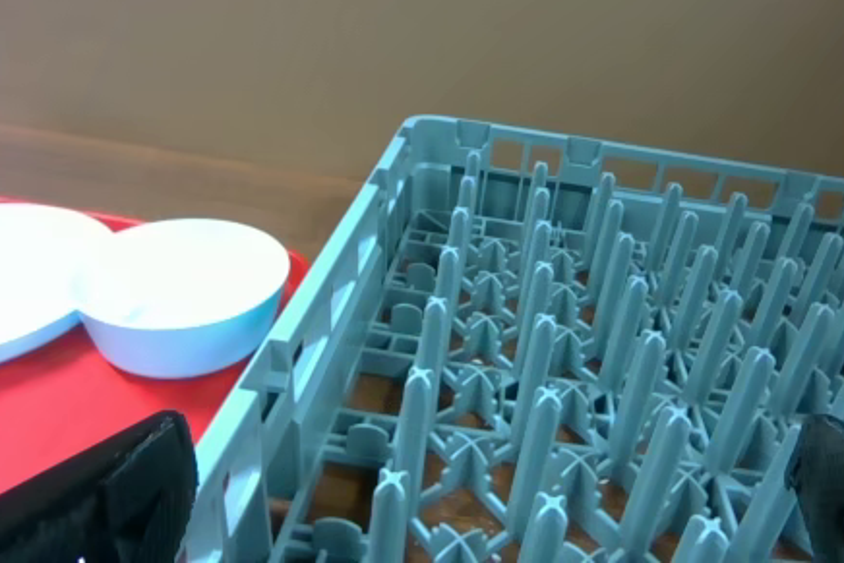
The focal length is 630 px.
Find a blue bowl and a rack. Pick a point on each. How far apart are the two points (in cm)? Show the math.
Blue bowl: pixel (182, 296), depth ≈ 36.8 cm
Rack: pixel (695, 372), depth ≈ 37.3 cm
Offset in the image plane ≈ 30.7 cm
Depth offset = 37.3 − 36.8 = 0.5 cm
Total distance = √(offset in the image plane² + depth offset²) = √(30.7² + 0.5²) = 30.7 cm
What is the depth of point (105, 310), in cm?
33.0
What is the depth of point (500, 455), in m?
0.316
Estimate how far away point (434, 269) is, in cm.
46.9
